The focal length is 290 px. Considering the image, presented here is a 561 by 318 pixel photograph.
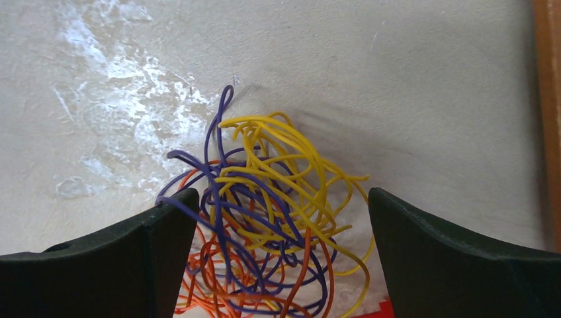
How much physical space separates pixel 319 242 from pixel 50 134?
0.562 ft

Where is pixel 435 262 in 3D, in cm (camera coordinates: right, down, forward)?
(4.4, 2.9, 8.3)

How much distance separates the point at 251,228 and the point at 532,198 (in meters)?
0.161

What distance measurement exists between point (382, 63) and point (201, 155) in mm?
110

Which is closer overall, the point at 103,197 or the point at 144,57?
the point at 144,57

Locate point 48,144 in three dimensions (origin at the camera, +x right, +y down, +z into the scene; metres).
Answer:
(-0.141, -0.011, 0.168)

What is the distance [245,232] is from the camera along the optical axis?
15.9cm

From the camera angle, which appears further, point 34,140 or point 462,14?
point 34,140

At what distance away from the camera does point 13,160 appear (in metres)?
0.172

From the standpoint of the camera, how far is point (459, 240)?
7.9 centimetres

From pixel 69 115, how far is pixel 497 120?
237mm

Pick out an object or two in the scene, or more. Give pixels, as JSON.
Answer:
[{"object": "cables", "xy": [264, 206]}]

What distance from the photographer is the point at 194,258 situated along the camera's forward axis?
181mm

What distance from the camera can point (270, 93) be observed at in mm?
154

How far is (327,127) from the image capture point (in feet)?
0.515

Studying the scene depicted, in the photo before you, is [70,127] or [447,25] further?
[70,127]

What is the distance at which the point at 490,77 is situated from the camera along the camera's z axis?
0.145 m

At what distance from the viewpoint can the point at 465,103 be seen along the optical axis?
0.149 meters
